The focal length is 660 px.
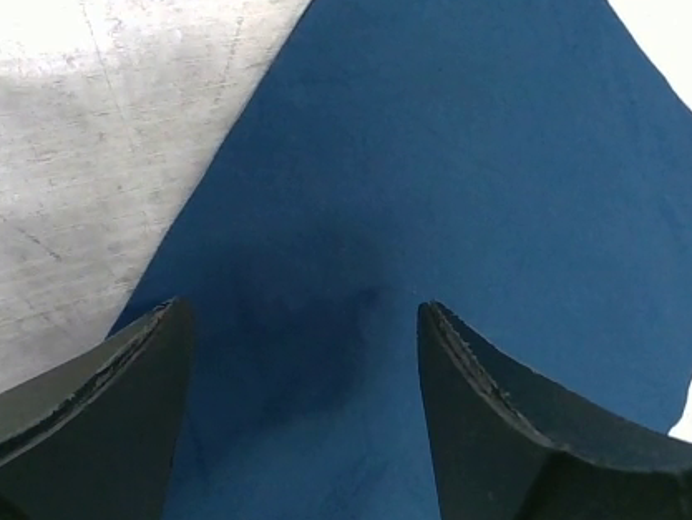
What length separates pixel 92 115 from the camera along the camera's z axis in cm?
13.7

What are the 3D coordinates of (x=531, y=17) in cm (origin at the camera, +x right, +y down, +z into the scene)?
(5.4, -7.0, 18.8)

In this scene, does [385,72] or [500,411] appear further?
[385,72]

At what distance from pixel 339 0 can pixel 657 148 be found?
0.129 meters

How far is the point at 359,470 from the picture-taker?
18.4 cm

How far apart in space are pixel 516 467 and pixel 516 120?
0.453 ft

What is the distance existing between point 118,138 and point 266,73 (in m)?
0.038

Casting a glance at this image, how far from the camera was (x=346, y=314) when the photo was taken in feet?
0.571

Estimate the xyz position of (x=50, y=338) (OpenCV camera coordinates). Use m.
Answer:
(-0.064, 0.017, 0.141)

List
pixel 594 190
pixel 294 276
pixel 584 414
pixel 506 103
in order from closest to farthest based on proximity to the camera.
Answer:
pixel 584 414
pixel 294 276
pixel 506 103
pixel 594 190

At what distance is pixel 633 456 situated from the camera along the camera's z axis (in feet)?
0.214

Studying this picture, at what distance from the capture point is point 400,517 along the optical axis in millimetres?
194

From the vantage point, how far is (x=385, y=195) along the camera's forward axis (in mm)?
174

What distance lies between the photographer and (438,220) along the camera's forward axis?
18.4 centimetres

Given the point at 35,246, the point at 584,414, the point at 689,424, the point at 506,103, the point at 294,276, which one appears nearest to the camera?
the point at 584,414

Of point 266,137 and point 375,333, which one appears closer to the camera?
point 266,137

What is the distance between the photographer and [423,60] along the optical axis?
17.3cm

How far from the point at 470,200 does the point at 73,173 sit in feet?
0.350

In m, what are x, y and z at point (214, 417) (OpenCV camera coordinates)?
(-0.032, 0.039, 0.161)

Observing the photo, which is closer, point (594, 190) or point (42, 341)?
point (42, 341)

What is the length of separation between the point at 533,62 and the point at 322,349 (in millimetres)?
104

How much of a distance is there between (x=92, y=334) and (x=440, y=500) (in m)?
0.082

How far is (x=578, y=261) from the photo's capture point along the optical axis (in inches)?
8.38
